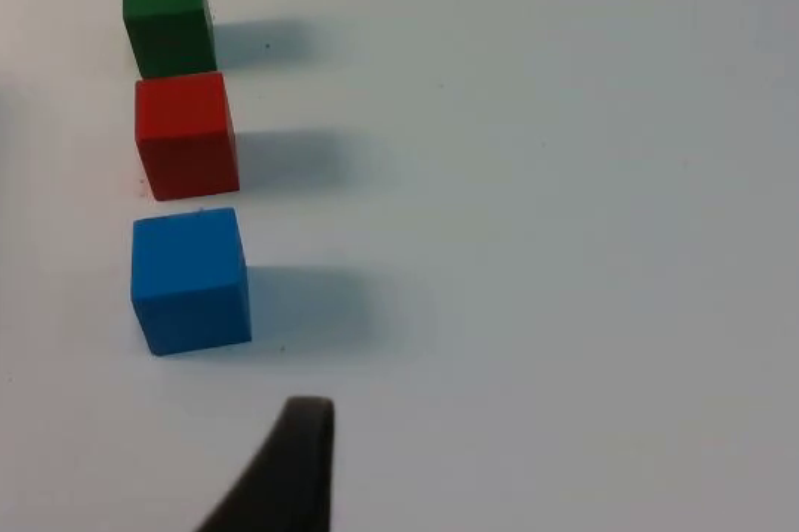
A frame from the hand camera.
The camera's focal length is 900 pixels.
**Could you tell me the width of the blue cube at pixel (191, 280)? Reply in plain English.**
That'd be about 2.0 inches.

**Is it the red cube at pixel (188, 154) or the blue cube at pixel (191, 280) that's closer to the camera? Reply in plain English.**
The blue cube is nearer.

